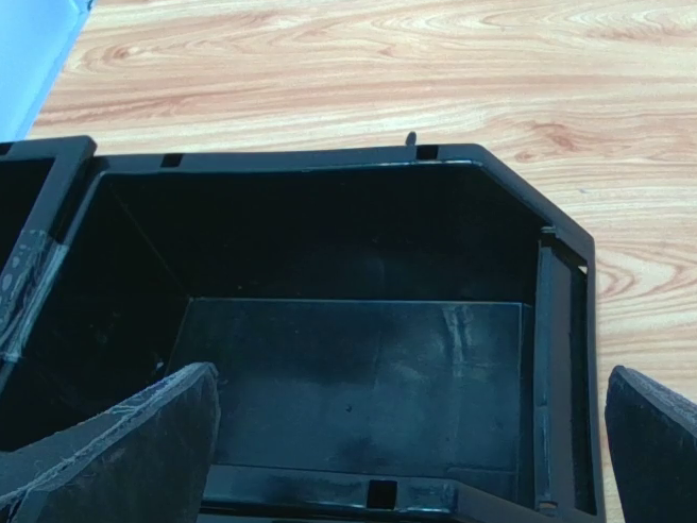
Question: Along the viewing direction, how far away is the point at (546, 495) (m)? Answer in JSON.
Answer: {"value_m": 0.181}

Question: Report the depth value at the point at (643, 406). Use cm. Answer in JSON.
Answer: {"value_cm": 12.0}

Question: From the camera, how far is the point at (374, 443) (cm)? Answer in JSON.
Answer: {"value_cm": 24.9}

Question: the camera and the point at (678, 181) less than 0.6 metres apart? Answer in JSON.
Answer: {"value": true}

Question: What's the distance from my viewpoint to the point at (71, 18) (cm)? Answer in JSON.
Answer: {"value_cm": 54.1}

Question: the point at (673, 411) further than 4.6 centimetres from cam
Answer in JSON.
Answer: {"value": true}

